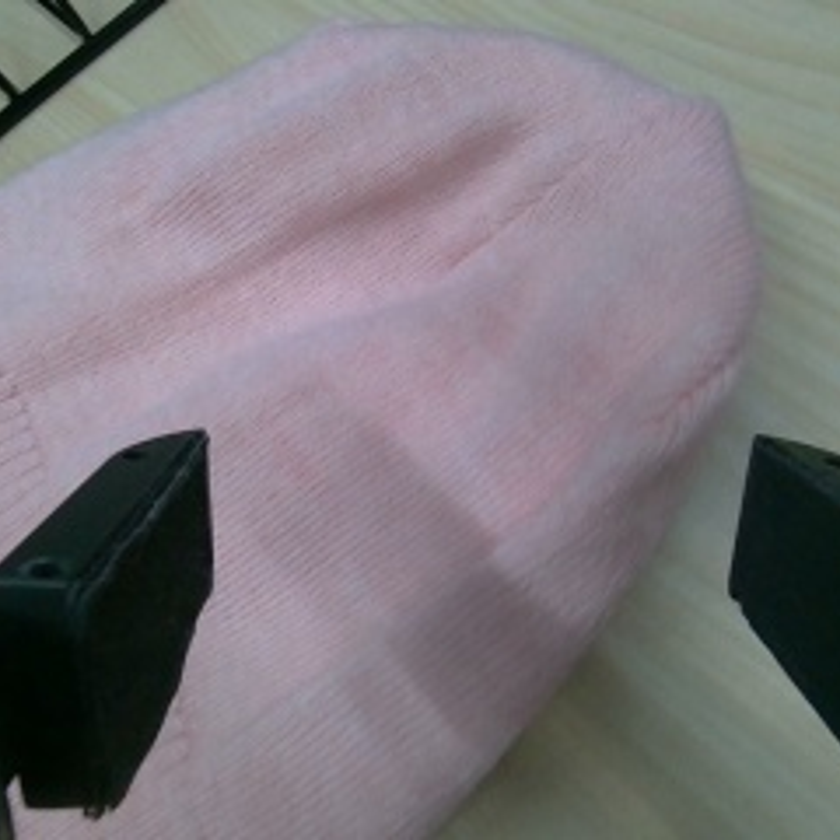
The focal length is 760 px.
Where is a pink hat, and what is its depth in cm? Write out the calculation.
Position in the image: (302, 351)
Edge pixels: (179, 105), (496, 761)
Apparent span = sqrt((496 - 179)^2 + (761 - 105)^2) = 729 px
True span: about 15.9 cm
Depth = focal length * true span / apparent span = 760 * 15.9 / 729 = 16.6 cm
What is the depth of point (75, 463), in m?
0.17
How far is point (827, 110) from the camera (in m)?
0.19
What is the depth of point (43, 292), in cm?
17.8
